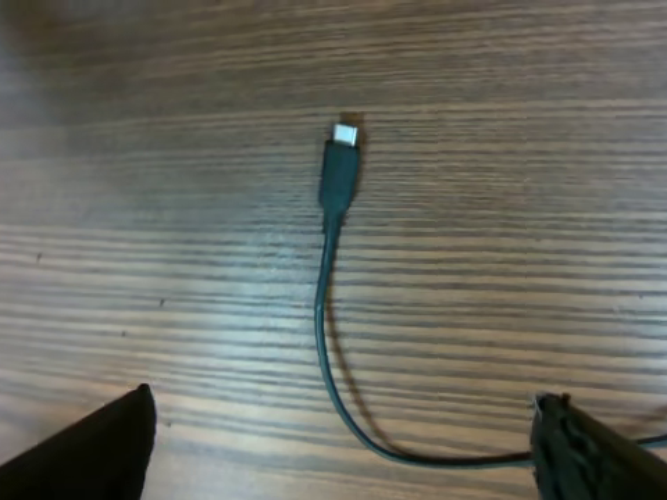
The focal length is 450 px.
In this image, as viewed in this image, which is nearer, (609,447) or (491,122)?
(609,447)

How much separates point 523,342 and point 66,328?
0.22 metres

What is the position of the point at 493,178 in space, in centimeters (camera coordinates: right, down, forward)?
(5.4, -2.4, 14.9)

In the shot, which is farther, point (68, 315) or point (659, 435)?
point (68, 315)

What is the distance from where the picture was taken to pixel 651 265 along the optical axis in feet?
0.49

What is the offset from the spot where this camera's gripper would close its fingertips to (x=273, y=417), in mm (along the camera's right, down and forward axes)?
(-32, 49, 131)

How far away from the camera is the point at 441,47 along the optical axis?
0.443ft

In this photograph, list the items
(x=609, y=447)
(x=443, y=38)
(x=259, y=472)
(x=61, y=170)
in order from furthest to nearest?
(x=259, y=472)
(x=61, y=170)
(x=443, y=38)
(x=609, y=447)

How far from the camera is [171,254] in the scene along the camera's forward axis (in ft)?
0.64

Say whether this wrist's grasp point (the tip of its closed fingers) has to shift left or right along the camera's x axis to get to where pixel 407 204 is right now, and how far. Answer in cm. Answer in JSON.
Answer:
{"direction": "right", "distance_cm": 2.4}

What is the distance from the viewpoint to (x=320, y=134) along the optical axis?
156 millimetres

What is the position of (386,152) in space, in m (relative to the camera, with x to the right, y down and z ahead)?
(0.018, -0.033, 0.153)

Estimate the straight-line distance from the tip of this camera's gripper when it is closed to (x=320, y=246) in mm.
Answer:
89

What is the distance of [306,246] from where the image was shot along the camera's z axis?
6.99 inches

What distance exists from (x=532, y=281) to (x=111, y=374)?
0.21 metres

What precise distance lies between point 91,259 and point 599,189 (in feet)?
0.68

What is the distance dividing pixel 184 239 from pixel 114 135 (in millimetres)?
48

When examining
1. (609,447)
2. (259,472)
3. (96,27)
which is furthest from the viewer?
(259,472)

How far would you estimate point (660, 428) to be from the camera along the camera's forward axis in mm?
176

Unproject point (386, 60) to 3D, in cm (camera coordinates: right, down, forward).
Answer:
(1.7, -5.9, 14.0)

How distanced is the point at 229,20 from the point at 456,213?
9.9cm

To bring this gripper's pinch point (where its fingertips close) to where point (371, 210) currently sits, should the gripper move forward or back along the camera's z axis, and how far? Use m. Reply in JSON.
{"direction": "forward", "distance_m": 0.069}

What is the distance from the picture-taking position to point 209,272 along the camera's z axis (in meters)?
0.20

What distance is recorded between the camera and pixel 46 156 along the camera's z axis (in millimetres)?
187

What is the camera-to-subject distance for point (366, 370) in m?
0.20

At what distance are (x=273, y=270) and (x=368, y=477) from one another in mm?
124

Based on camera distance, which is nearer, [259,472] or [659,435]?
[659,435]
